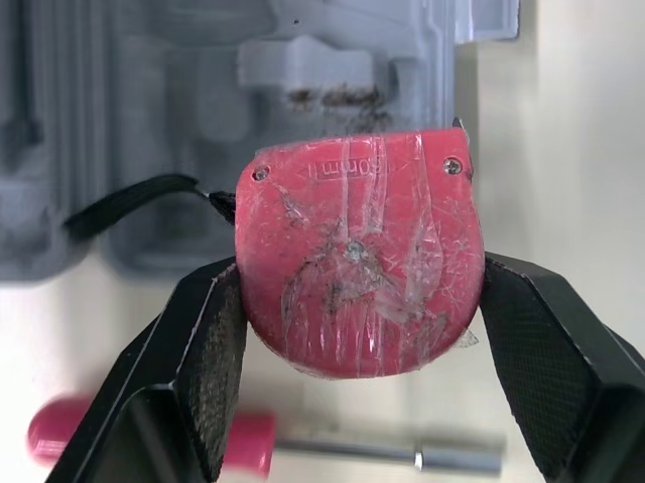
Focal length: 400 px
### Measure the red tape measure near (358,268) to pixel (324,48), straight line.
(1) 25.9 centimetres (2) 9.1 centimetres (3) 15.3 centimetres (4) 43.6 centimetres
(2) 9.1 centimetres

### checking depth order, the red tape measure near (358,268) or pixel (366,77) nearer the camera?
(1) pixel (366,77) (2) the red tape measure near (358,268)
(2) the red tape measure near (358,268)

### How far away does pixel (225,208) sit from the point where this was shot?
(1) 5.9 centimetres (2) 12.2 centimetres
(2) 12.2 centimetres

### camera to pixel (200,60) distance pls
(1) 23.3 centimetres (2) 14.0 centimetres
(2) 14.0 centimetres

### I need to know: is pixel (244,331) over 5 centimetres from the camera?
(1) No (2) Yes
(2) Yes

